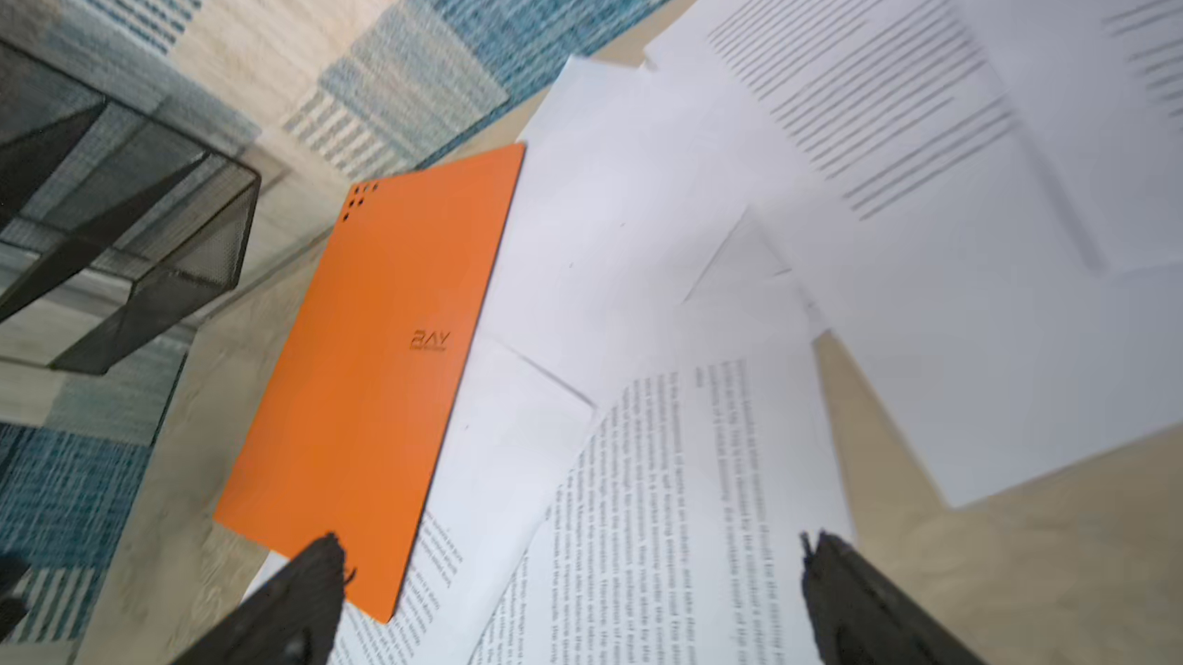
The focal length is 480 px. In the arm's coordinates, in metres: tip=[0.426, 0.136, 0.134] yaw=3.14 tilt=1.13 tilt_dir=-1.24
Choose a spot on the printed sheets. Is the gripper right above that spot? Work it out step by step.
Printed sheets: pixel (675, 540)
Spot straight below the gripper: (751, 588)
Error right in the image ≈ -0.028 m
Error up in the image ≈ 0.017 m
Image right, in the arm's axes = (cos(yaw), sin(yaw)) = (cos(3.14), sin(3.14)) = (-1.000, 0.002)
Image up, in the arm's axes = (-sin(yaw), cos(yaw)) = (-0.002, -1.000)
Move = error right · image right + error up · image up = -0.028 · (-1.000, 0.002) + 0.017 · (-0.002, -1.000) = (0.028, -0.017) m
New position = tip + move = (0.426, 0.136) + (0.028, -0.017) = (0.454, 0.119) m
Distance to move = √(0.028² + (-0.017)²) = 0.033 m
Lined up (within 0.02 m)? 0.033 ≥ 0.02, so no
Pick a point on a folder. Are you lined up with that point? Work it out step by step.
Folder: pixel (377, 358)
Spot straight below the gripper: (751, 588)
Error right in the image ≈ -0.251 m
Error up in the image ≈ 0.151 m
Image right, in the arm's axes = (cos(yaw), sin(yaw)) = (cos(3.14), sin(3.14)) = (-1.000, 0.002)
Image up, in the arm's axes = (-sin(yaw), cos(yaw)) = (-0.002, -1.000)
Move = error right · image right + error up · image up = -0.251 · (-1.000, 0.002) + 0.151 · (-0.002, -1.000) = (0.251, -0.152) m
New position = tip + move = (0.426, 0.136) + (0.251, -0.152) = (0.677, -0.016) m
Distance to move = √(0.251² + (-0.152)²) = 0.293 m
Lined up (within 0.02 m)? 0.293 ≥ 0.02, so no
